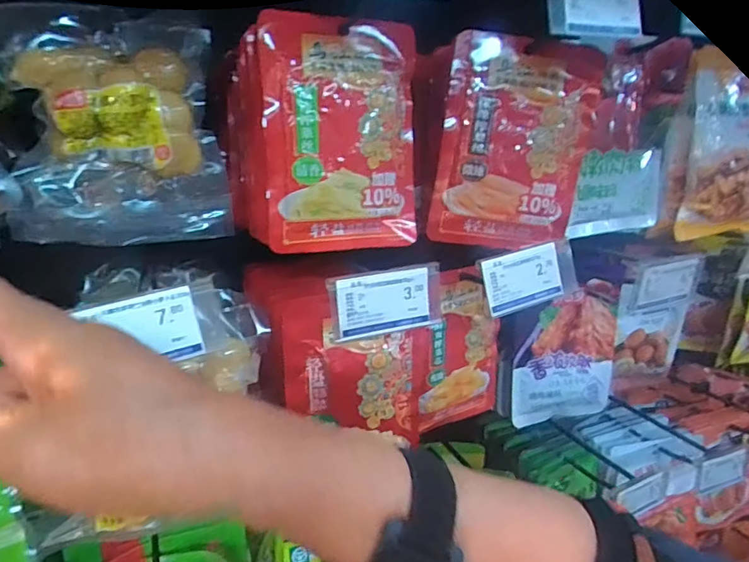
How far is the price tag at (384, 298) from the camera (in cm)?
33.7
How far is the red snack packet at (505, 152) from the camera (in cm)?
40.1
